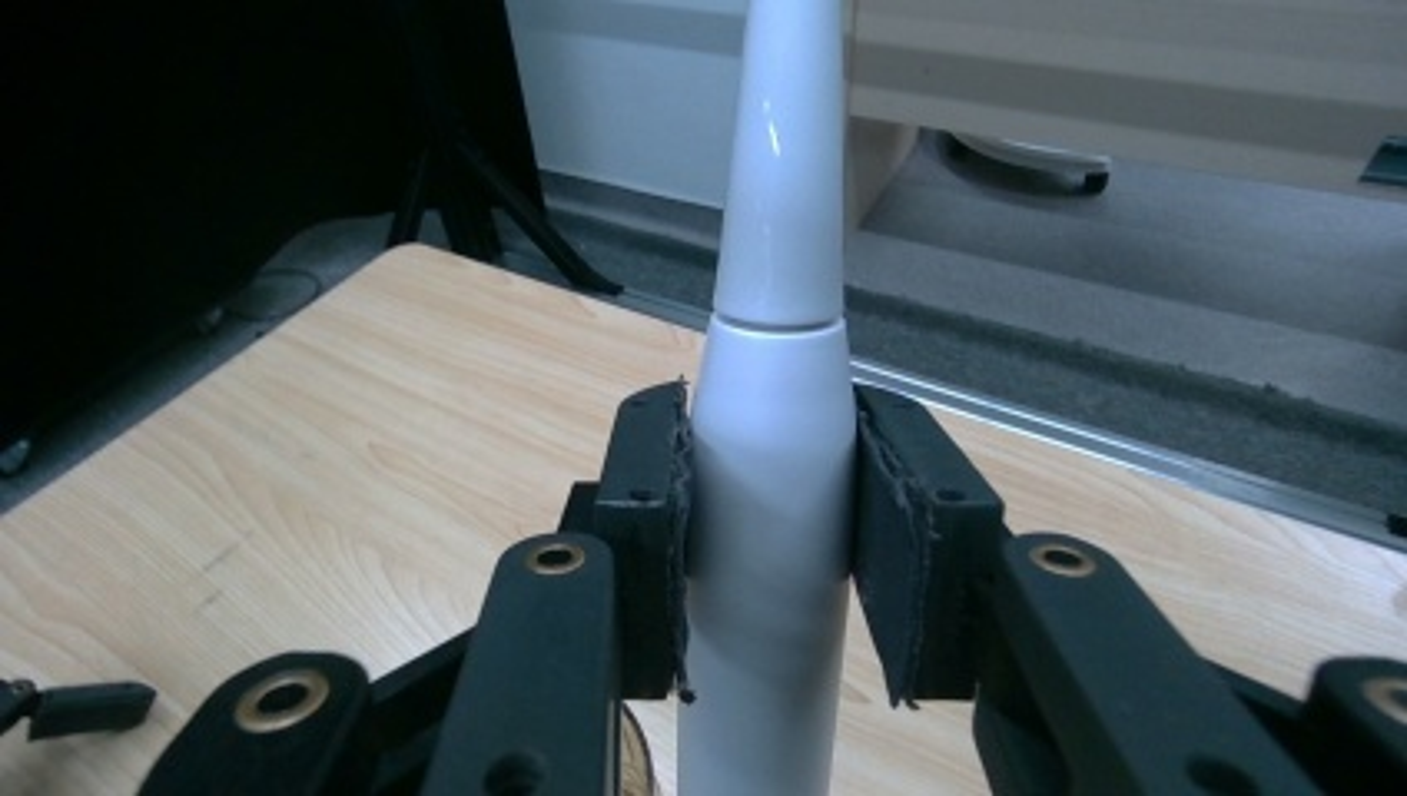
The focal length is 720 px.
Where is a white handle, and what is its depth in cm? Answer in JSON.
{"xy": [764, 499], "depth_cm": 8.9}
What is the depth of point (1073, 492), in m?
0.383
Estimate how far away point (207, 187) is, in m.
1.254
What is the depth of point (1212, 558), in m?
0.350
